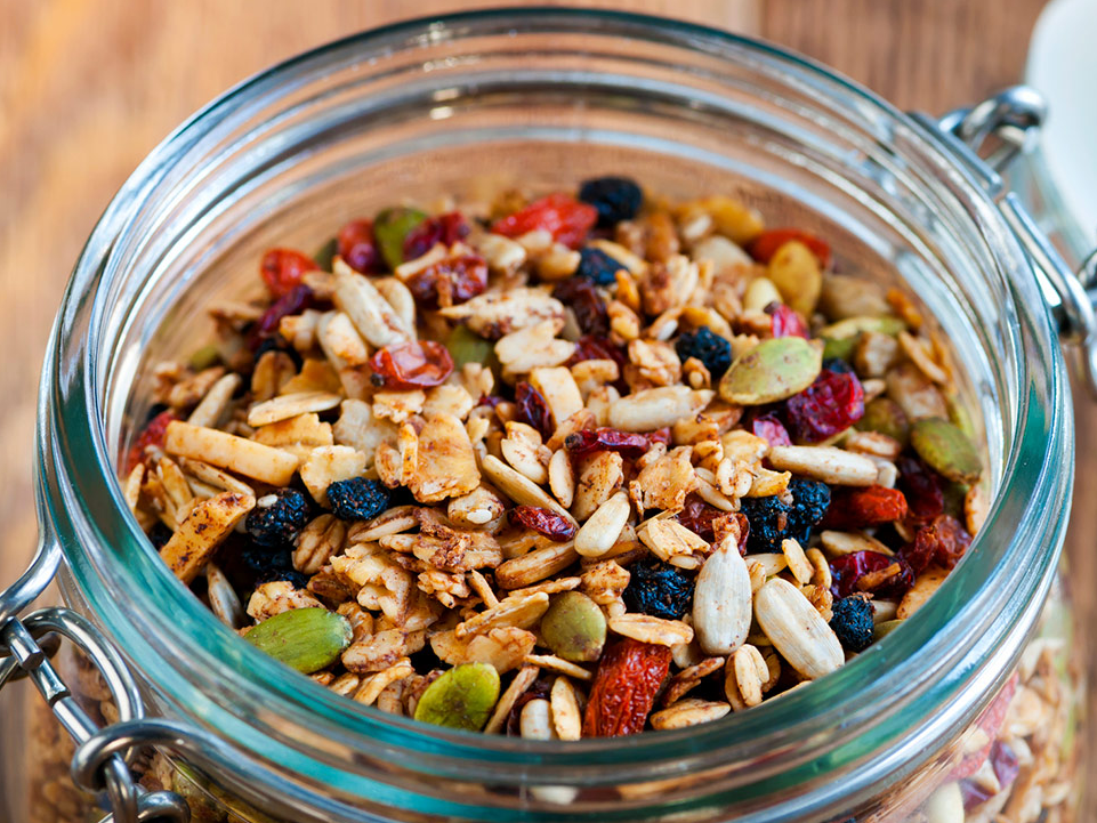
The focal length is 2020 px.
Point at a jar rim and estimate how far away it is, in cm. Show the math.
Location: (604, 763)
Edges: (46, 427), (1058, 539)
Size in the image = sqrt((1058 - 46)^2 + (539 - 427)^2) = 1018 px
True size ≈ 9.9 cm
Distance = focal length * true size / size in the image = 2020 * 9.9 / 1018 = 19.6 cm
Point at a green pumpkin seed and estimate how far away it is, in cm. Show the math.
Location: (772, 371)
Edges: (719, 394), (821, 349)
Size in the image = sqrt((821 - 719)^2 + (394 - 349)^2) = 111 px
True size ≈ 1.2 cm
Distance = focal length * true size / size in the image = 2020 * 1.2 / 111 = 21.8 cm
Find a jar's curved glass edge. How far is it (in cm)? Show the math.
Location: (265, 671)
Edges: (48, 371), (1062, 505)
Size in the image = sqrt((1062 - 48)^2 + (505 - 371)^2) = 1023 px
True size ≈ 10.2 cm
Distance = focal length * true size / size in the image = 2020 * 10.2 / 1023 = 20.1 cm
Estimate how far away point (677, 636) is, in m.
0.20
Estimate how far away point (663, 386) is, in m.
0.22
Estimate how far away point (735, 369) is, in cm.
22.6
